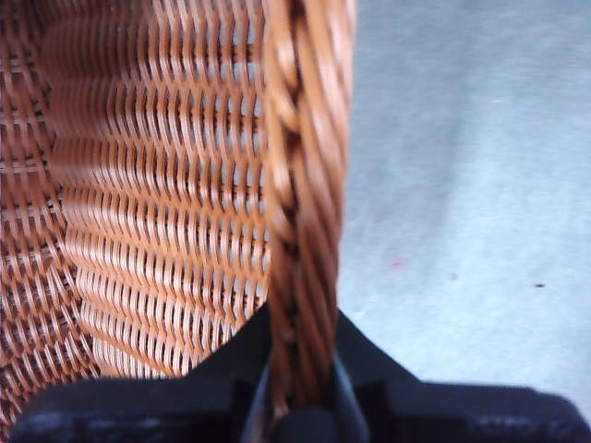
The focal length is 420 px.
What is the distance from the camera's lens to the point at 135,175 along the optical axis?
197 millimetres

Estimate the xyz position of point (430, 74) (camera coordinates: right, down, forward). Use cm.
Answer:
(7.8, -8.9, 25.5)

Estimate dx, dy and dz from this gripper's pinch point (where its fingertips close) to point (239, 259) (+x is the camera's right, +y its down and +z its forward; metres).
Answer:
(-0.026, -0.009, 0.040)

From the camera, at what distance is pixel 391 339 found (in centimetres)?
29.5

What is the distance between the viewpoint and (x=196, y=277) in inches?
7.38

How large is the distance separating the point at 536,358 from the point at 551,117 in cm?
16.1

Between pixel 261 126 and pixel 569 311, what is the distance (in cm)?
24.5

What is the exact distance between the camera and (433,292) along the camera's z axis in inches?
11.21

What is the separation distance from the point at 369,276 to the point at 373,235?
0.03 metres

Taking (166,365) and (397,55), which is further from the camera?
(397,55)

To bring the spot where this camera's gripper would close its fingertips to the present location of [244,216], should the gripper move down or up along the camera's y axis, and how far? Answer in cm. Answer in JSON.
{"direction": "up", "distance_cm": 2.7}

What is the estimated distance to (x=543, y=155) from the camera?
0.849 ft

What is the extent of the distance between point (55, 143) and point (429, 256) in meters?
0.23

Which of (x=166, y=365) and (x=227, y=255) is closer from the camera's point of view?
(x=227, y=255)

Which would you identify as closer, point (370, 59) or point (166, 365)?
point (166, 365)

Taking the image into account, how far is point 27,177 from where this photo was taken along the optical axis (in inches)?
8.77

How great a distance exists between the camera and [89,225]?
0.724 ft

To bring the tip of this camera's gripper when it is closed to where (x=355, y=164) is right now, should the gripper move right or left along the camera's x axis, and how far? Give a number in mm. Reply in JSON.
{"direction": "right", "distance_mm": 34}

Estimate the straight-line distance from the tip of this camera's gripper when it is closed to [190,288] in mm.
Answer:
76

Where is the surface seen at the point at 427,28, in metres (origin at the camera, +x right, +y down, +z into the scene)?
(0.074, -0.115, 0.250)

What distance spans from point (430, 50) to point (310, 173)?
213 mm

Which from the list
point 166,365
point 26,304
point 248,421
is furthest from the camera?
point 26,304

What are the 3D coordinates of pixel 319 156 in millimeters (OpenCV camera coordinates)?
(3, -12, 77)

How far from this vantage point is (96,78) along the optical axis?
0.660 feet

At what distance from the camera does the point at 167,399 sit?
5.5cm

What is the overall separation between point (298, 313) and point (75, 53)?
192mm

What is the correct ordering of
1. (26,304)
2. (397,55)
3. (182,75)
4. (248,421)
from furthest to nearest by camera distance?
(397,55) → (26,304) → (182,75) → (248,421)
